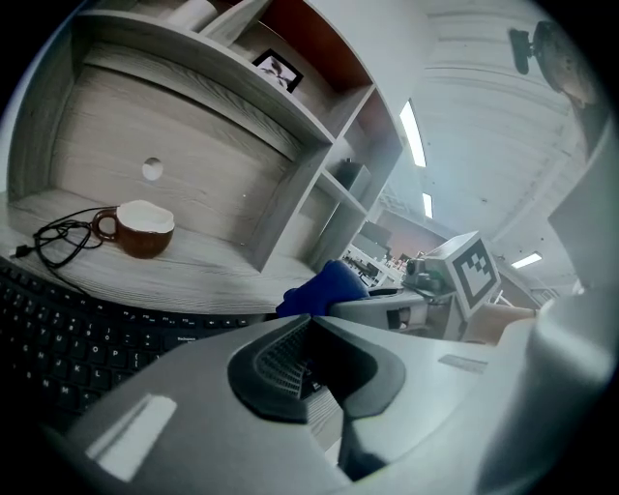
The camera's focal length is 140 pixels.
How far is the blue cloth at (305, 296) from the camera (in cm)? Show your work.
Physical size ≈ 11.3 cm
Endpoints: (276, 309), (356, 276)
Size in the image = √((356 - 276)² + (309 - 276)²) = 87 px
Depth = focal length · physical size / size in the image = 140 · 11.3 / 87 = 18.2 cm
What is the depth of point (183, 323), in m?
0.111
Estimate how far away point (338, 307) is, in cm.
14.8
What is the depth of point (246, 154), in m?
0.303
